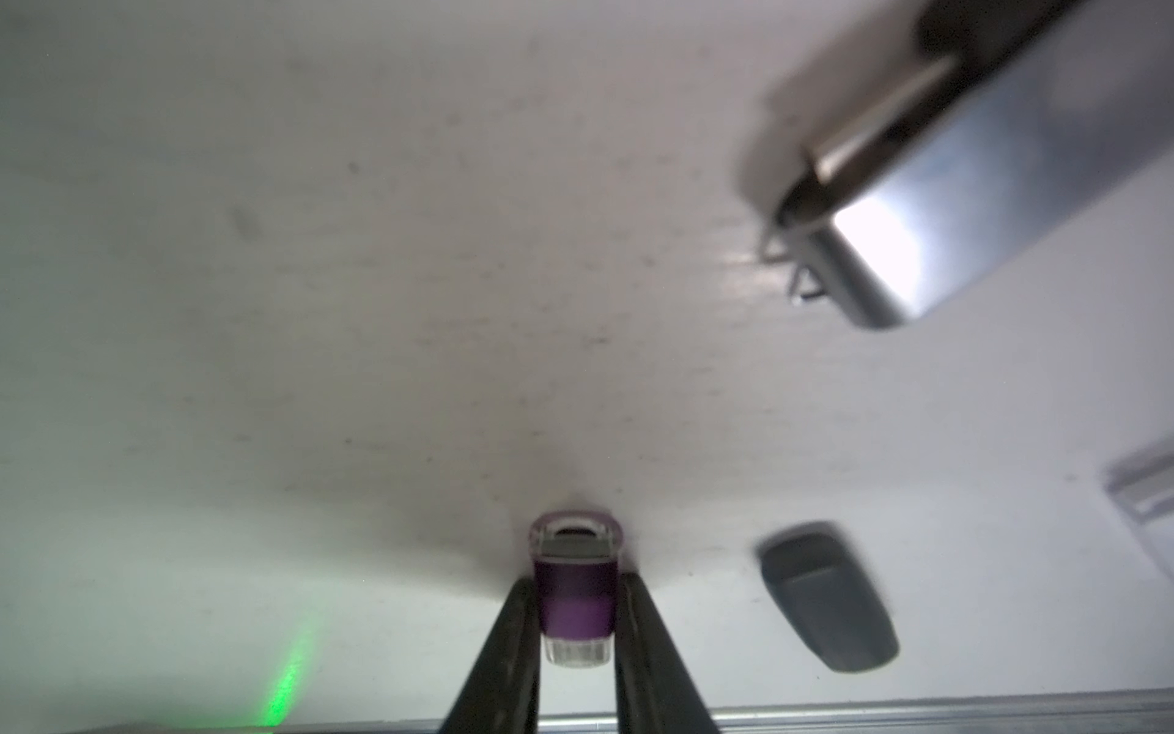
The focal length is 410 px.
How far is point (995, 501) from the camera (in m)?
0.076
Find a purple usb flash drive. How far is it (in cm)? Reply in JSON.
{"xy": [576, 603], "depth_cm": 8.3}
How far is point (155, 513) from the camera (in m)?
0.077
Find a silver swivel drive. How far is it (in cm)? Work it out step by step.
Location: (954, 191)
Edge pixels: (915, 42), (1046, 233)
Span in pixels = √((1046 - 915)² + (233 - 42)²) = 232 px
Physical span ≈ 2.0 cm
Depth = focal length × physical span / span in pixels = 410 × 2.0 / 232 = 3.5 cm
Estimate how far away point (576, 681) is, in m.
0.126
